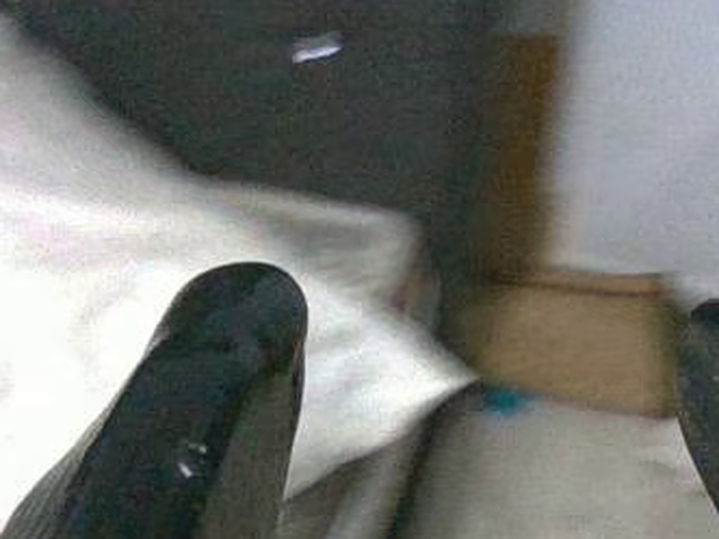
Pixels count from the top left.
Weighing the point at column 468, row 241 against the point at column 9, row 232 for camera distance, the nearer is the point at column 9, row 232.
Straight-line distance, the point at column 81, row 312 to the point at column 384, row 364: 0.190 m.
The z-distance from the camera to the point at column 81, row 312 is 0.536 m.
Between the point at column 338, row 535 and the point at column 7, row 254, the one that lies farther from the camera is the point at column 338, row 535.
The depth of the point at column 384, row 364 is 0.582 m.
